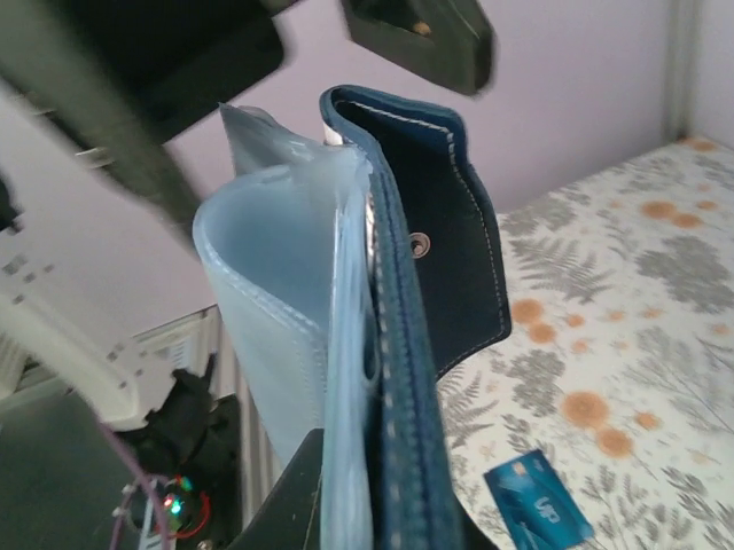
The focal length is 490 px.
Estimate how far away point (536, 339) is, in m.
0.556
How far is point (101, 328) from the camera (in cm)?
41.1
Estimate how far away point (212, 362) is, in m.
0.704
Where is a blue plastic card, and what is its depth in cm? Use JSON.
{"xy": [546, 521], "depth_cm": 41.3}
